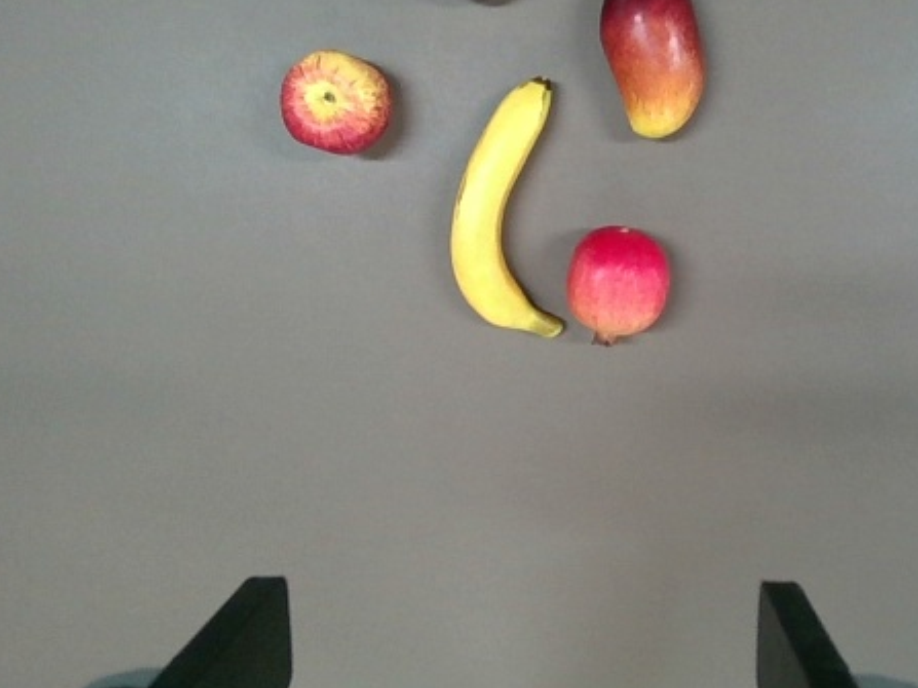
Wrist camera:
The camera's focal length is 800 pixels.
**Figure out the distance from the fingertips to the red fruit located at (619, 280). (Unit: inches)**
15.8in.

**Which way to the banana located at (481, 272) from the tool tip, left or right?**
Left.

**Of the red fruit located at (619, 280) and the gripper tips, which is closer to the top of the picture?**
The red fruit located at (619, 280).

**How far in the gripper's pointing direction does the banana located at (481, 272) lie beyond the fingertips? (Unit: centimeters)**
42.8cm.

